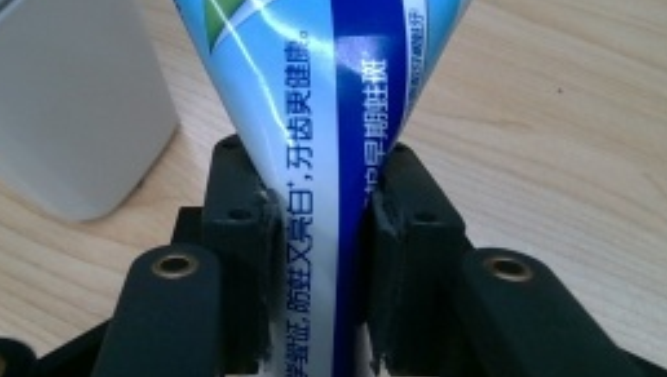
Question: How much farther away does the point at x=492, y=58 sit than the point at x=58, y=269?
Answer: 4.3 cm

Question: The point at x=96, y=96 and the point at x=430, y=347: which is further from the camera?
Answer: the point at x=96, y=96

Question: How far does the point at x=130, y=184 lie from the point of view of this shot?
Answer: 21.5 cm

